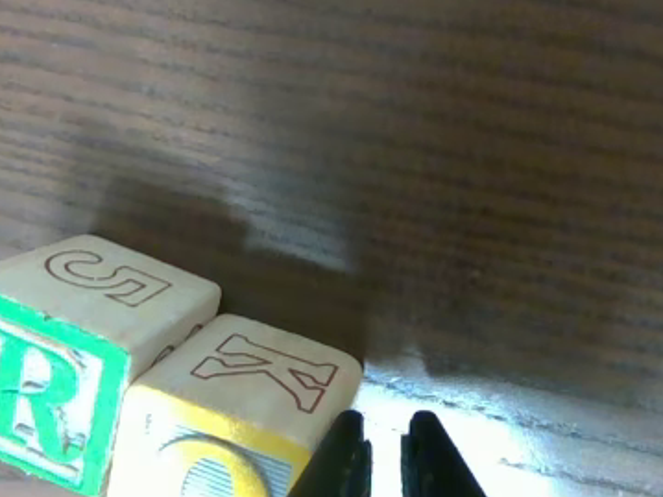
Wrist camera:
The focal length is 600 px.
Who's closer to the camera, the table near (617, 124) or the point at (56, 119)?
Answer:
That's the table near (617, 124).
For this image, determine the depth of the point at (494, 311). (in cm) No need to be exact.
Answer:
10 cm from the camera.
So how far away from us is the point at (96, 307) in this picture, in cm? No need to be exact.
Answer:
I'd say 9 cm.
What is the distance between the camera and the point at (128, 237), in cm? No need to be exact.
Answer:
Roughly 12 cm.
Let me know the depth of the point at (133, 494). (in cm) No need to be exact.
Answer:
Approximately 9 cm.
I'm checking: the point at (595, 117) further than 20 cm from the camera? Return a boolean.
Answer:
false
